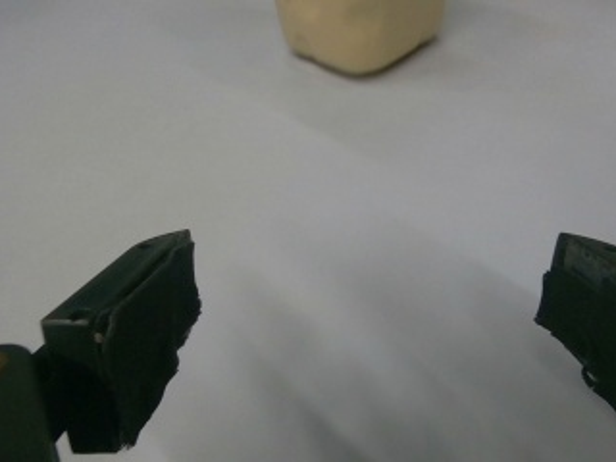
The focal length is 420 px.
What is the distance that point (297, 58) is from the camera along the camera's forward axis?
0.274m

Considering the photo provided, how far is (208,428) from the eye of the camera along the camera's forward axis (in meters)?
0.129

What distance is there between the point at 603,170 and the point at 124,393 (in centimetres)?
19.5

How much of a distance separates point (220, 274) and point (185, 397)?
0.048 m

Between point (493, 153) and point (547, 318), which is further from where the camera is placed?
point (493, 153)

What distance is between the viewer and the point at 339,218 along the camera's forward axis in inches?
6.98

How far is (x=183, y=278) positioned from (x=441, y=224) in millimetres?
115

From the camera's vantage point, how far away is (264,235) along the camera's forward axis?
0.581ft

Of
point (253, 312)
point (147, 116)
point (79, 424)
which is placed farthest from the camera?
point (147, 116)

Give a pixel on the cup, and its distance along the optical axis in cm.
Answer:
[362,33], 22.0 cm

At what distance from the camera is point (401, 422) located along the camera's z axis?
121 millimetres

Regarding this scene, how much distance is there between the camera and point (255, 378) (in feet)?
0.450

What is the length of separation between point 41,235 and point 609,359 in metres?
0.217

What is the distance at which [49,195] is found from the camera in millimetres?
216

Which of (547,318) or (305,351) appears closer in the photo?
(547,318)

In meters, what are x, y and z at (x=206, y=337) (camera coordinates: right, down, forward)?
(-0.036, 0.038, 0.150)

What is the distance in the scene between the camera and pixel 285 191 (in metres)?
0.193

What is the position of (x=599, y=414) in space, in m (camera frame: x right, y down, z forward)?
(0.082, 0.052, 0.114)
